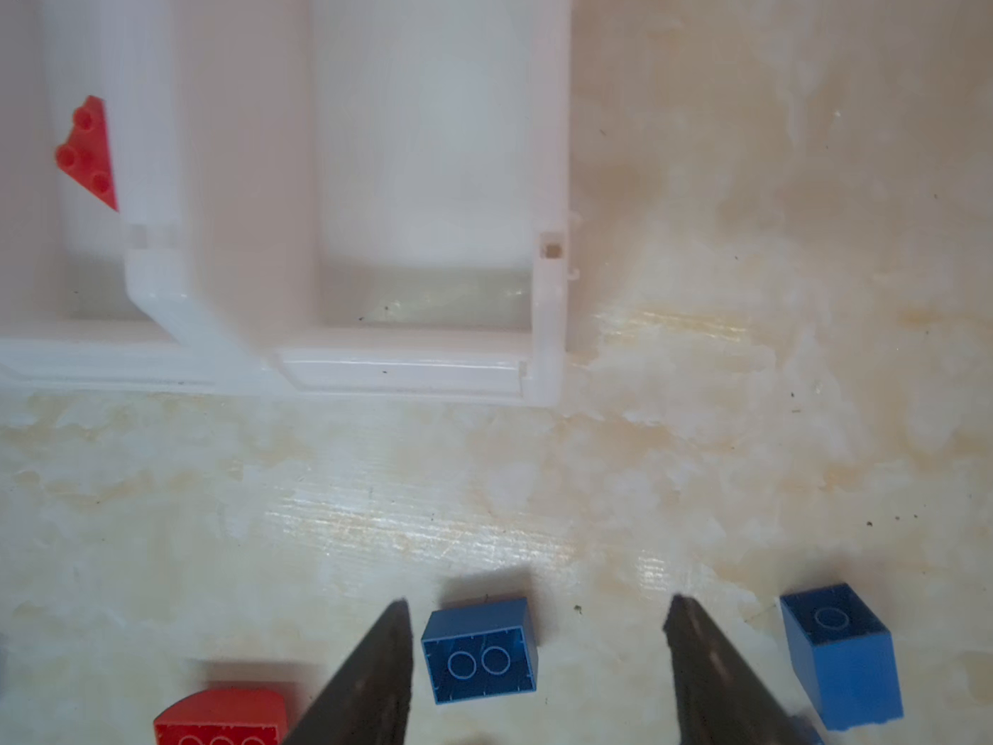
<question>If a line-scan sensor read this frame column by column starting from the left edge, which would it capture first, the red lego at 87,155 or the blue lego at 478,659?</question>
<answer>the red lego</answer>
<question>Cutting a strip off one side of this photo to lose the red lego at 87,155 but keep the blue lego at 478,659, which side should I cut, left or right?</question>
<answer>left</answer>
